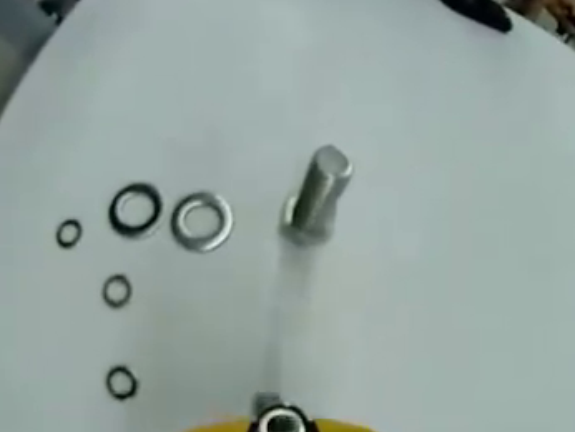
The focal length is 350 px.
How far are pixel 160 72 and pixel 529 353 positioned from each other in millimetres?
338

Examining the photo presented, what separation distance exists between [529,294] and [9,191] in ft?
1.24

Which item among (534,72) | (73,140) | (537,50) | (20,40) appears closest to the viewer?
(73,140)

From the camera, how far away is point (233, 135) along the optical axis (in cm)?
22.5

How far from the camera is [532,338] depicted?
0.20m

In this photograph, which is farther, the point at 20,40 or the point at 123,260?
the point at 20,40

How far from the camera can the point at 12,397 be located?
0.452 feet

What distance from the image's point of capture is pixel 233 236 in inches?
7.73

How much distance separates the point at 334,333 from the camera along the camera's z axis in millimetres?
181

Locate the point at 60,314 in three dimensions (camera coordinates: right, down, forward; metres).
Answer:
(-0.128, 0.052, 0.164)

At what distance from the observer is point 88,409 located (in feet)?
0.48

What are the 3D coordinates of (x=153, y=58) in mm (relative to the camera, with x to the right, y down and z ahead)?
(-104, -129, 250)

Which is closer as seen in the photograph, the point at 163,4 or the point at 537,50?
the point at 163,4

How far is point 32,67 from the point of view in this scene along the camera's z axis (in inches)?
9.48

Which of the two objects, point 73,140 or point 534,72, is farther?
point 534,72

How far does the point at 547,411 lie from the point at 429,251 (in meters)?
0.16

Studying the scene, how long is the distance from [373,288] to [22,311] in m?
0.21

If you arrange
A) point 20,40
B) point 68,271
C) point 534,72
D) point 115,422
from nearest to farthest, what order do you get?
1. point 115,422
2. point 68,271
3. point 20,40
4. point 534,72

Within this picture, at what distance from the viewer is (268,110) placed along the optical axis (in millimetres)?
238

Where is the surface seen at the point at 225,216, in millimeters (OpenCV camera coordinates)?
(-35, 0, 200)

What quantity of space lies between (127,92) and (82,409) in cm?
21.5

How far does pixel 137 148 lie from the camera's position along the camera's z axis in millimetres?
213

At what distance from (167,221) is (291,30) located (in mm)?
202
